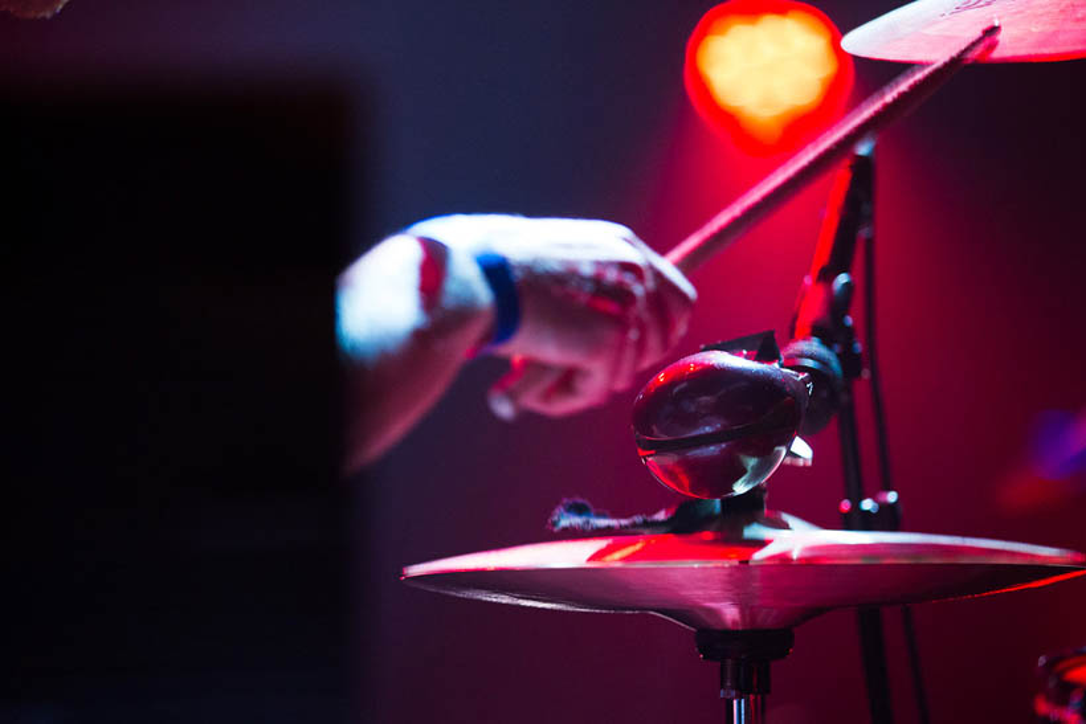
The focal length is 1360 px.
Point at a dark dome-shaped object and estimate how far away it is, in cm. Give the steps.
Position in the image: (718, 422)
Endpoints: (637, 446), (808, 395)
Span in pixels = sqrt((808 - 637)^2 + (446 - 395)^2) = 178 px
Real span ≈ 9.1 cm
Distance = focal length * real span / span in pixels = 1360 * 9.1 / 178 = 69.5 cm
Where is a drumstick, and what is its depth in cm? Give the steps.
Position in the image: (824, 152)
Endpoints: (673, 264), (999, 25)
Span in pixels = sqrt((999 - 673)^2 + (264 - 25)^2) = 404 px
Real span ≈ 26.9 cm
Distance = focal length * real span / span in pixels = 1360 * 26.9 / 404 = 90.6 cm
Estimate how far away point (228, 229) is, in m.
0.62
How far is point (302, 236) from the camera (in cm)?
66.5
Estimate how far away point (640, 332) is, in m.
0.84
